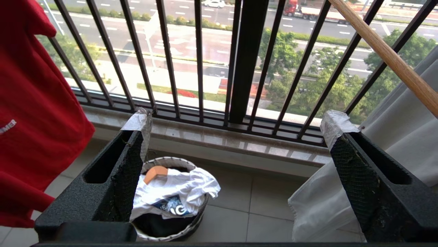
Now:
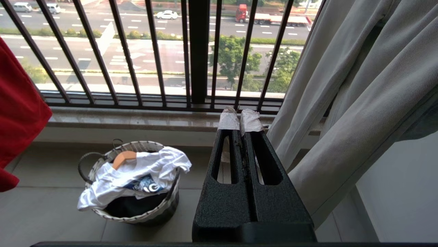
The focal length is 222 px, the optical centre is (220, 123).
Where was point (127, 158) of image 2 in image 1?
[158, 174]
